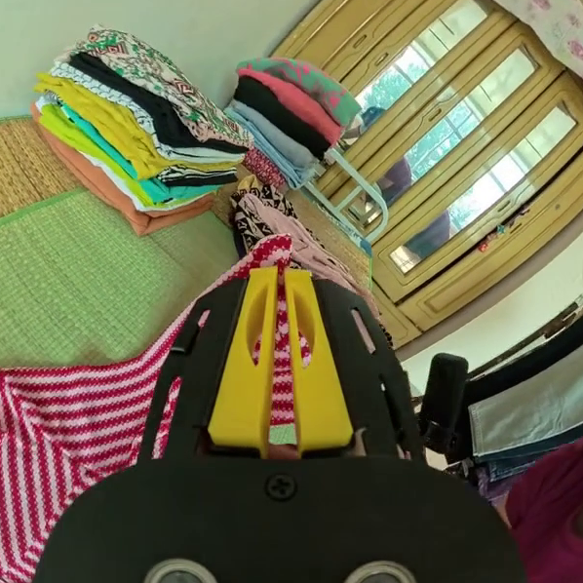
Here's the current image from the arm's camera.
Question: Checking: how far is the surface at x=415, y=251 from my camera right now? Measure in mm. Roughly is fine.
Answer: 1436 millimetres

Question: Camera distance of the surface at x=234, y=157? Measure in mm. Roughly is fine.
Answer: 527 millimetres

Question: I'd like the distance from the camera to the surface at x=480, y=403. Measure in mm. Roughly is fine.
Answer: 838 millimetres

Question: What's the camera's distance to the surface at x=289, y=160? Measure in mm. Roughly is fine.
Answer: 877 millimetres

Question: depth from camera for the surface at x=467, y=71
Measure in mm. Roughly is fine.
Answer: 864 millimetres

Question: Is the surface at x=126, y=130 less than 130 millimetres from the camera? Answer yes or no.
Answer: No

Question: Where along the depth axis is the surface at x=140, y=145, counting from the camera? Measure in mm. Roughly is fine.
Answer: 317 millimetres

